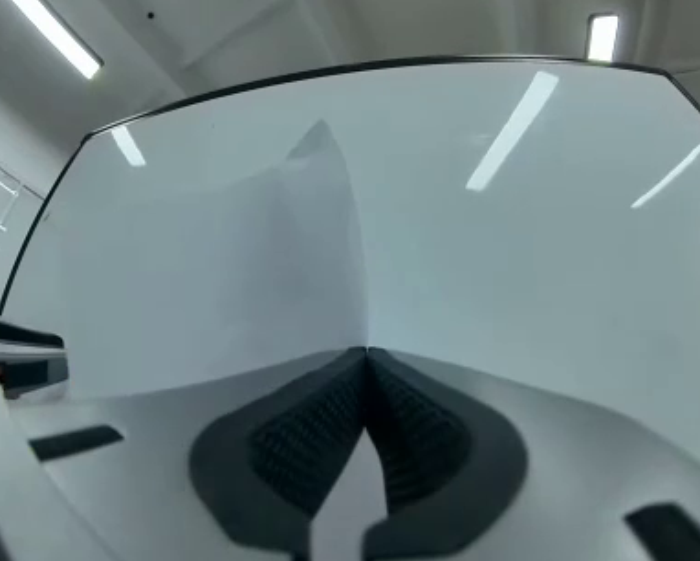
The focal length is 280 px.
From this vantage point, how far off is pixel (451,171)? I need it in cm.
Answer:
22.9 cm
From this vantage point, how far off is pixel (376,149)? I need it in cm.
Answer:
25.5 cm
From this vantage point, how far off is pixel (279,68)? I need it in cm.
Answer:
214.8 cm
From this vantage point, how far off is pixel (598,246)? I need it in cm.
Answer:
18.1 cm
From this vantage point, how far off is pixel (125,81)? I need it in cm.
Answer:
187.6 cm
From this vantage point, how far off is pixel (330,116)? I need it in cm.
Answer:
28.8 cm
